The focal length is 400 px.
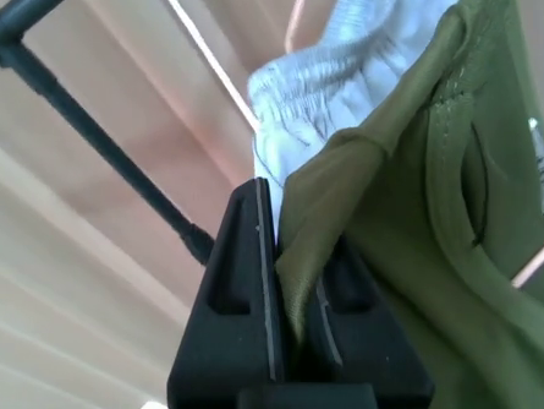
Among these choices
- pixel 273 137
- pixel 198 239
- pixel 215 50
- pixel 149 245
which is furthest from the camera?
pixel 149 245

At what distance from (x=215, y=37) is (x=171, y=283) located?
1.956ft

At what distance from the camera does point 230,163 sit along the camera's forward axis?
29.84 inches

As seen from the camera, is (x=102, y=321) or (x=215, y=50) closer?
(x=215, y=50)

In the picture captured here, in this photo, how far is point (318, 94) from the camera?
0.276m

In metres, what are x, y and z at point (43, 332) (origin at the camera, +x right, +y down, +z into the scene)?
(-0.586, 0.328, 0.959)

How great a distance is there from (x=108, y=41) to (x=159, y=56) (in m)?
0.080

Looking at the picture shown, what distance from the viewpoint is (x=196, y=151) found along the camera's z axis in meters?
0.724

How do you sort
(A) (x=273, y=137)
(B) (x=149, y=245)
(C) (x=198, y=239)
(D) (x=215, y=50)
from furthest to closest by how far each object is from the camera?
(B) (x=149, y=245)
(D) (x=215, y=50)
(C) (x=198, y=239)
(A) (x=273, y=137)

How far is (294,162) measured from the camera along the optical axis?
25.4cm

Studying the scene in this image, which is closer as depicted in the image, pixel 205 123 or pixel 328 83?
pixel 328 83

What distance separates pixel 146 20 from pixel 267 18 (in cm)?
17.5

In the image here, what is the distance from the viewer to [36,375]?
1.069 metres

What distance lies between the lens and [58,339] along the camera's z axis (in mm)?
988

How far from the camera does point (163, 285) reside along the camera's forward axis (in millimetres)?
939

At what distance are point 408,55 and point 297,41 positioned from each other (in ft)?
0.981

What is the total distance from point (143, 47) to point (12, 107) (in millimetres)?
240

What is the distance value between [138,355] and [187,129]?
734 millimetres

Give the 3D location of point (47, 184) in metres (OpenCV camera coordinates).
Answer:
(-0.418, -0.038, 0.700)

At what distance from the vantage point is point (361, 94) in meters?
0.308

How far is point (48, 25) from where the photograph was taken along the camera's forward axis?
53.9cm

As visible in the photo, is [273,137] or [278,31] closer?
[273,137]

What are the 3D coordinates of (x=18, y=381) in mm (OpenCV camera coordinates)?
(-735, 514, 1075)
